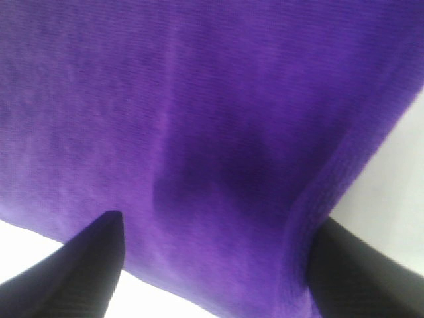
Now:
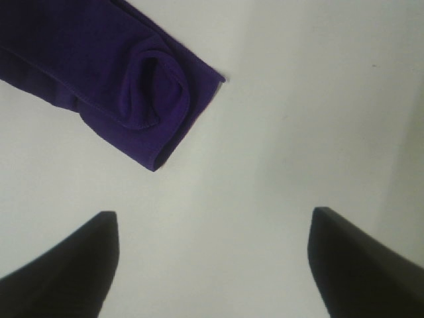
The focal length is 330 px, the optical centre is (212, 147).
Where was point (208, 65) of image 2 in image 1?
out of view
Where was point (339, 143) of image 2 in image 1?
out of view
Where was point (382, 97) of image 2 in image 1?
out of view
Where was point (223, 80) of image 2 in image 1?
out of view
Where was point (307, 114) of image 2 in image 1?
out of view
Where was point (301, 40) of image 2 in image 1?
out of view
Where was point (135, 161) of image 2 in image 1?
out of view
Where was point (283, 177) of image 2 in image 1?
out of view
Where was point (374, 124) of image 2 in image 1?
out of view
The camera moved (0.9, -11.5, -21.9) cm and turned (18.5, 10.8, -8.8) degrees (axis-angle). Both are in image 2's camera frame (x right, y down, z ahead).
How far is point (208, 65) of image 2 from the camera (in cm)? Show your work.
Match in image 1: out of view, so can't triangulate
Depth by eye ≈ 31.0 cm
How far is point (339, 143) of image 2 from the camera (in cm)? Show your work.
Match in image 1: out of view, so can't triangulate
Depth by eye ≈ 29.8 cm
